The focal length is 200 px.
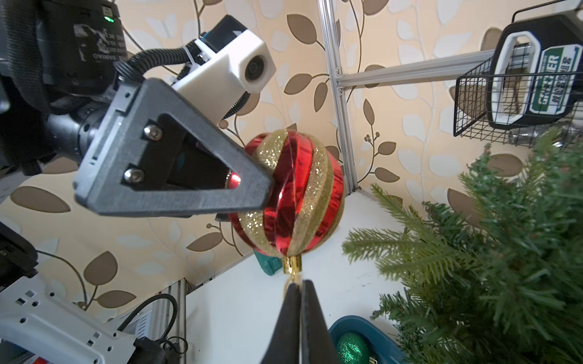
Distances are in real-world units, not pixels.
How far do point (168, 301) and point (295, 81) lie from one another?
2.568 feet

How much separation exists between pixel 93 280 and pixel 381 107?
0.99m

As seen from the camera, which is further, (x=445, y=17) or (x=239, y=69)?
(x=445, y=17)

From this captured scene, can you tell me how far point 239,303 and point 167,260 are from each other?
28.8cm

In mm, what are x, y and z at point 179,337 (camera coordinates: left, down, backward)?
(293, 371, -509)

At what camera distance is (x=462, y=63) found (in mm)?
407

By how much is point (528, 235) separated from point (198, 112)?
0.21 m

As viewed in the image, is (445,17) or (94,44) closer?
(94,44)

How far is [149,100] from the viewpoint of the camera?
0.10 metres

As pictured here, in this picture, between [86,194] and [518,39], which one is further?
[518,39]

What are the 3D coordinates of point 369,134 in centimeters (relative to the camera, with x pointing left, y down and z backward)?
(-26.1, -14.6, -73.3)

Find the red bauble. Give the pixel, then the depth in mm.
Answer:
(293, 195), 98 mm

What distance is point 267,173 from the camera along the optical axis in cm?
9.8

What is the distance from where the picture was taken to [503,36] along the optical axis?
261 mm

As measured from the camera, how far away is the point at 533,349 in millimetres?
147

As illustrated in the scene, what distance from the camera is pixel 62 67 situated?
125mm

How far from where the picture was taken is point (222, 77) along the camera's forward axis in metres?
0.15

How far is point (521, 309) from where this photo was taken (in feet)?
0.44
